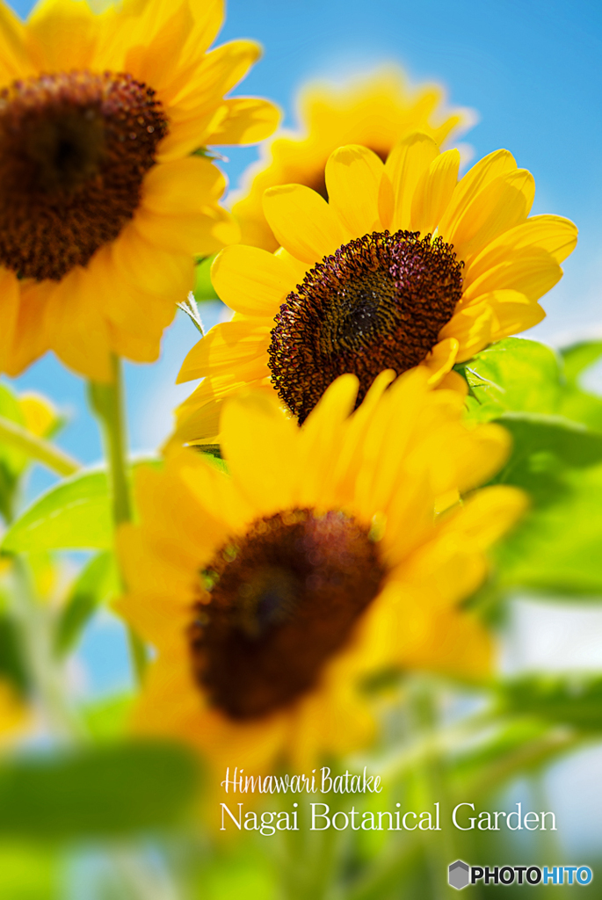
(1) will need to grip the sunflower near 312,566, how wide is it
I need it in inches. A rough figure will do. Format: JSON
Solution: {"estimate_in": 6}
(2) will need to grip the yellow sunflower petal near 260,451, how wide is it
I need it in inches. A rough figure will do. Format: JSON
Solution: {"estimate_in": 1}
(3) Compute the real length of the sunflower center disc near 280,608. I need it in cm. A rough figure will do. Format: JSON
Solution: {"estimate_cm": 8}
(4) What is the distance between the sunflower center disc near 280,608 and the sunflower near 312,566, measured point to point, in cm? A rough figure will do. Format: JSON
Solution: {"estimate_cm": 2}
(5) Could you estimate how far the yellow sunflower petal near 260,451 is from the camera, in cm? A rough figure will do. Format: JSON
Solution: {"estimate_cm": 48}
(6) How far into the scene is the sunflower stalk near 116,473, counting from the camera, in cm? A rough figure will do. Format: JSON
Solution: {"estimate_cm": 51}
